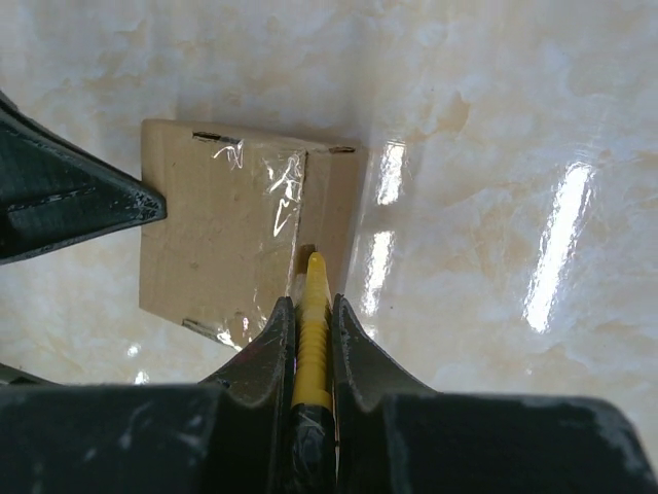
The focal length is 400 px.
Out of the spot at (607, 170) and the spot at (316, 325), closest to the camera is the spot at (316, 325).
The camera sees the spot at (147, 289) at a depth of 24.4 centimetres.
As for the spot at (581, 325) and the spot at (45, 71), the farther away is the spot at (45, 71).
